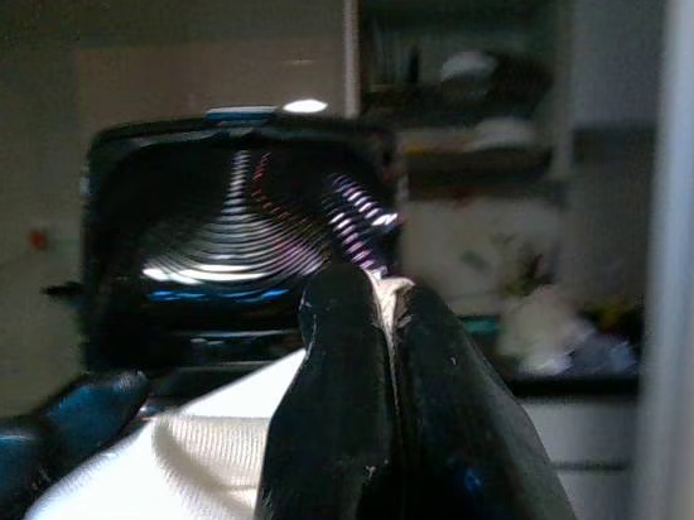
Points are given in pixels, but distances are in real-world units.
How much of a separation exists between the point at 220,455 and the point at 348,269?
0.125 feet

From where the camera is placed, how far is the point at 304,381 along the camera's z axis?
64 millimetres

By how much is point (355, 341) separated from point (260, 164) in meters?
0.708

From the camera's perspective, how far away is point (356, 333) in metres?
0.071

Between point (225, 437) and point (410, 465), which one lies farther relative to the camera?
point (225, 437)

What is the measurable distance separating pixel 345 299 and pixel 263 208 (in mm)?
673

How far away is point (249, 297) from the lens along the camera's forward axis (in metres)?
0.714

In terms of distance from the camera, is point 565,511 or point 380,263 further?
point 380,263

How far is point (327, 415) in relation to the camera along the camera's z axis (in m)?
0.059

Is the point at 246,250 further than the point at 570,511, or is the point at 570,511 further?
the point at 246,250

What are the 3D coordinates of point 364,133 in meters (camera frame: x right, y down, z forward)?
(0.024, -0.188, 0.760)

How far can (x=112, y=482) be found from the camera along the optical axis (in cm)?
8.2

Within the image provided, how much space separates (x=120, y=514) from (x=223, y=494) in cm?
1.6

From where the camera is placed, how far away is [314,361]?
0.067 metres

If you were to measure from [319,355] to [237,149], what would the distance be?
72.5 centimetres

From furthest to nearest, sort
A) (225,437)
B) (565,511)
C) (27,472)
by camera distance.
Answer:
1. (27,472)
2. (225,437)
3. (565,511)

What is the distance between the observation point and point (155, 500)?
0.076 m

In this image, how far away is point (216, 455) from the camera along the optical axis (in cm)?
8.4

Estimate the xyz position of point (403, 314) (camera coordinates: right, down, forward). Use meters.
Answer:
(0.009, 0.008, 0.079)

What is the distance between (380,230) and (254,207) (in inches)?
7.26

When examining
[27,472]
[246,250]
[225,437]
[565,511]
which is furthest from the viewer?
[246,250]

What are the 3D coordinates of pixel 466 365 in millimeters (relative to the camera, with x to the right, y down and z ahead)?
(15, 13, 66)

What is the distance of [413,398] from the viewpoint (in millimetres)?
63
